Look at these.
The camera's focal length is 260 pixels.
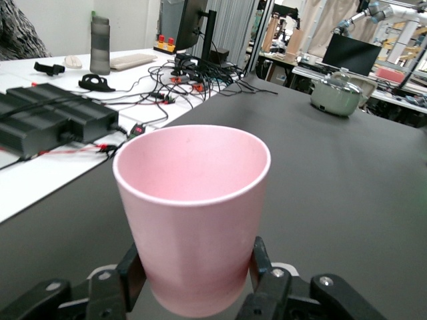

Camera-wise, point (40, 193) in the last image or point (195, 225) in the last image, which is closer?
Point (195, 225) in the last image, by the look of it.
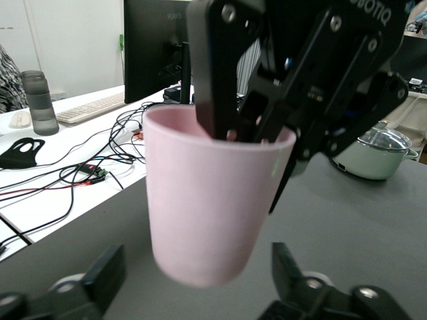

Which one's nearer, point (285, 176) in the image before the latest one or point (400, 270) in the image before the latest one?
Point (400, 270) in the image before the latest one sits closer.
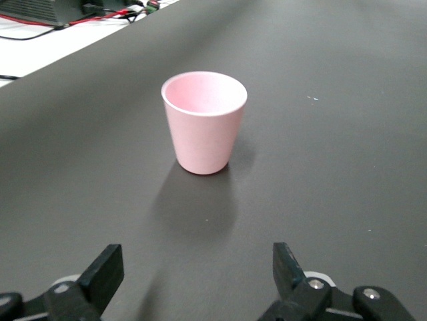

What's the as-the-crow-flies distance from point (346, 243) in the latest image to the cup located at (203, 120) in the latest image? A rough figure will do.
Close to 16 cm.
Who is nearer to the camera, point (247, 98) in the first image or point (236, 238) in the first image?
Point (236, 238) in the first image is in front.
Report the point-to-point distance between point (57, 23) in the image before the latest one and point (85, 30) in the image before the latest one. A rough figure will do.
I'd say 23 cm.
